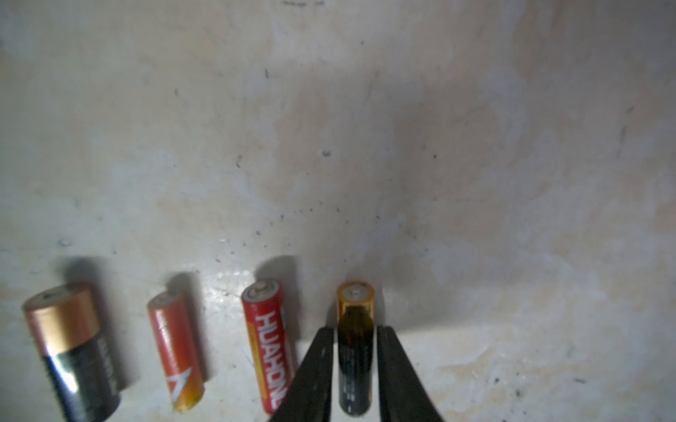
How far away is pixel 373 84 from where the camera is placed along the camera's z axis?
0.252ft

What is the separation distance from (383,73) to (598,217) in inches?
4.11

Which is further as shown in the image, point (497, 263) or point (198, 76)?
point (497, 263)

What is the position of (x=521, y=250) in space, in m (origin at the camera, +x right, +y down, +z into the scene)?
(0.073, 0.016, 0.097)

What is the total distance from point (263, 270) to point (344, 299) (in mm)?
31

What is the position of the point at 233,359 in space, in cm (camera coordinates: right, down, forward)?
(-4.5, 5.8, 9.6)

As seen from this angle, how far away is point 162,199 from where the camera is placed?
3.09 inches

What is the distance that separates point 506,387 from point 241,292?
132 millimetres

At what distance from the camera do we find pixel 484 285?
10.0 cm

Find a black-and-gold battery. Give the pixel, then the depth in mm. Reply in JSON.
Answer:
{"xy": [355, 351], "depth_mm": 85}

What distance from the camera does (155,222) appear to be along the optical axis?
80 millimetres

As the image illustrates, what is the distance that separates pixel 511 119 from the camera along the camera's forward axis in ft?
0.276

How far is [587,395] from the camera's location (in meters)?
0.123

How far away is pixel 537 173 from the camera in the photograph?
90mm

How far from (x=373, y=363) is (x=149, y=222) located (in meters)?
0.098

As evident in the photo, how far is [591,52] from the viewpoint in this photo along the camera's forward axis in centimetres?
8.1

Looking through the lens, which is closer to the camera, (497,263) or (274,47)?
(274,47)
